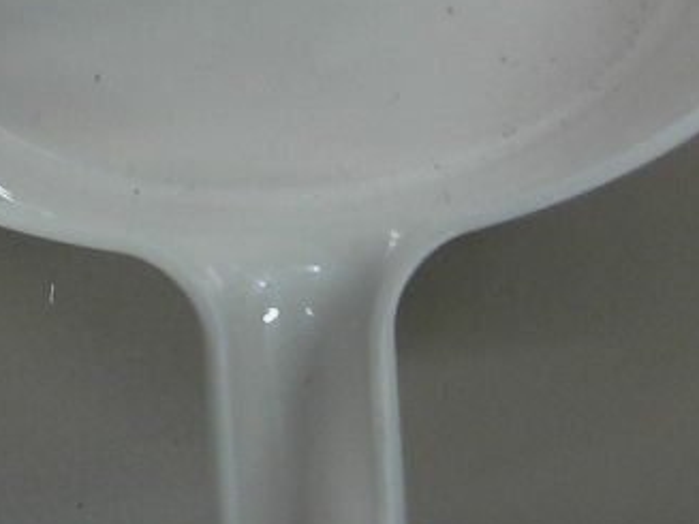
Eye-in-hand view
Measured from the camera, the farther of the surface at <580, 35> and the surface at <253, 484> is the surface at <580, 35>.
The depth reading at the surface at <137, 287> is 9.2 in.
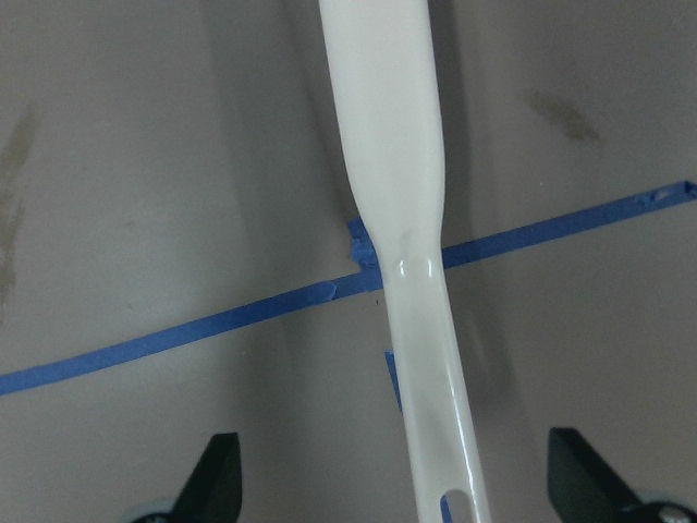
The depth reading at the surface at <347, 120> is 7.3 in.
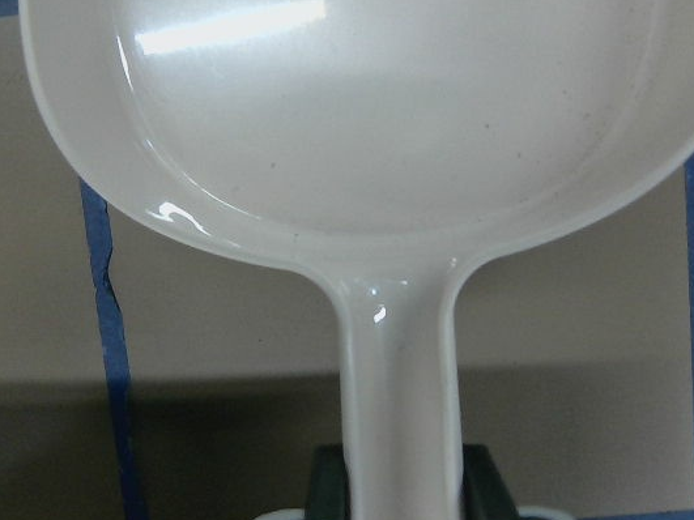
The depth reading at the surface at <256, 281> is 9.7 in.
